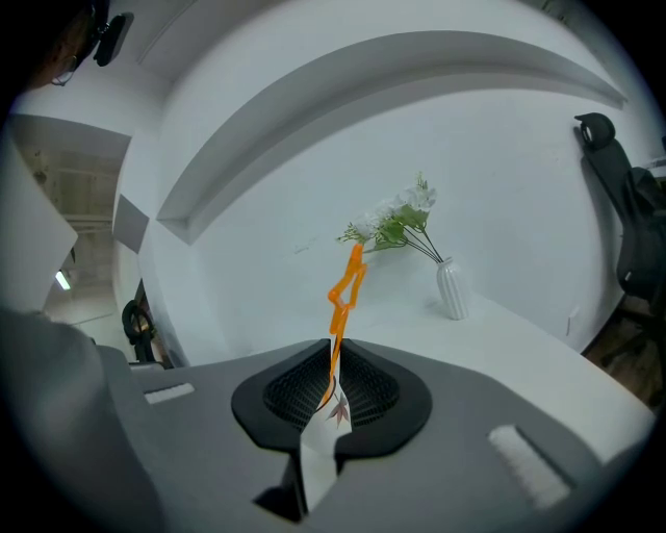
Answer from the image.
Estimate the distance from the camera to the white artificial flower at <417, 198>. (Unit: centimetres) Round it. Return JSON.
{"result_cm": 22}
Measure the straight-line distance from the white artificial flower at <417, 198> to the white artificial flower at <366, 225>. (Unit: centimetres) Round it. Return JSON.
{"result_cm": 10}
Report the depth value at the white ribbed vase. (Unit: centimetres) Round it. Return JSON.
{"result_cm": 26}
